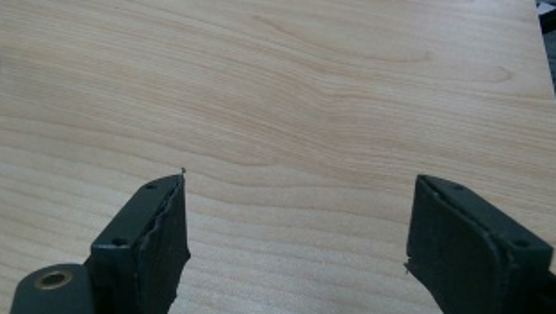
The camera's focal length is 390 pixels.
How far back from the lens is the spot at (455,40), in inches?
about 8.8 inches

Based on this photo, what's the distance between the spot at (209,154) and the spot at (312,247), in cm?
about 5.9 centimetres

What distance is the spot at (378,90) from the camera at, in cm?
about 19.5 centimetres

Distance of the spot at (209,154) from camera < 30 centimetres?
yes

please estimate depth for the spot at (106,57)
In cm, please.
about 19.5 centimetres

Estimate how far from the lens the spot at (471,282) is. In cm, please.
about 7.5 centimetres

